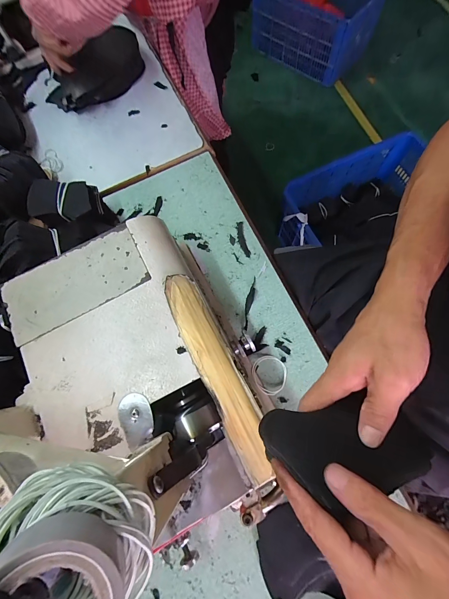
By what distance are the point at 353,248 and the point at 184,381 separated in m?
0.349

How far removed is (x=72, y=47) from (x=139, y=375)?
632 millimetres

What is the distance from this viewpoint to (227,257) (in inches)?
19.36

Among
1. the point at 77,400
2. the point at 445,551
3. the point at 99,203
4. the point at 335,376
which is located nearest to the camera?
the point at 445,551

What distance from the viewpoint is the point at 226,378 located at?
303mm

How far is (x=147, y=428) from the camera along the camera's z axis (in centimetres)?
28.8

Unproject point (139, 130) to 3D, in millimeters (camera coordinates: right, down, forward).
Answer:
(-175, -348, 566)

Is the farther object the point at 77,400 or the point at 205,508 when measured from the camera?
the point at 77,400

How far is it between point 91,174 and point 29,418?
459 millimetres

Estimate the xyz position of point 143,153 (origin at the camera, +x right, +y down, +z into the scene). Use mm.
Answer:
(-165, -297, 561)

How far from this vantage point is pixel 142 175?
0.536 m

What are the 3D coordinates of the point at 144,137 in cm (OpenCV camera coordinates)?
(-16.4, -33.2, 56.3)

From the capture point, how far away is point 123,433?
0.952 ft

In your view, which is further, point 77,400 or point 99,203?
point 99,203

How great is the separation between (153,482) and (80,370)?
189mm

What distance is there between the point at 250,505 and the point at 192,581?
0.200m

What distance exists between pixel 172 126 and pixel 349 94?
4.820 feet

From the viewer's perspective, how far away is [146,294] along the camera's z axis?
12.98 inches

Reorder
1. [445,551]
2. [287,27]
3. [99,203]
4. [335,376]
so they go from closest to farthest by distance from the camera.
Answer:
[445,551] → [335,376] → [99,203] → [287,27]

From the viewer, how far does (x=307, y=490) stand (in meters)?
0.204

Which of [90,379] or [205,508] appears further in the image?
[90,379]

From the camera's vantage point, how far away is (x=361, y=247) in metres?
0.453

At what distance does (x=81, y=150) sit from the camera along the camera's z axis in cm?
56.1
